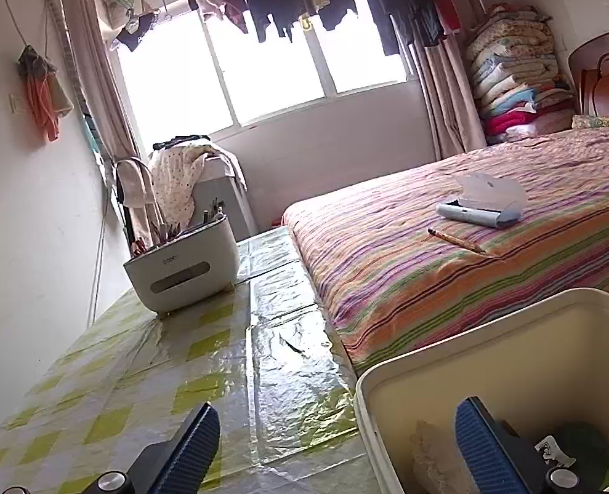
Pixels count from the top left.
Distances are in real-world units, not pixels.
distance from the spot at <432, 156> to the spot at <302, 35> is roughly 1.5 meters
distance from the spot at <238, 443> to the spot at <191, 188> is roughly 2.2 meters
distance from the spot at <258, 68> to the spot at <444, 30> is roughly 1.4 meters
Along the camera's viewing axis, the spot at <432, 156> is 2.9 meters out.
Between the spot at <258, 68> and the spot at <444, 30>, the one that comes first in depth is the spot at <444, 30>.
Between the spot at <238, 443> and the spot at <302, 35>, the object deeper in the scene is the spot at <302, 35>.
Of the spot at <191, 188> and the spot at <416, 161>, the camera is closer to the spot at <191, 188>.
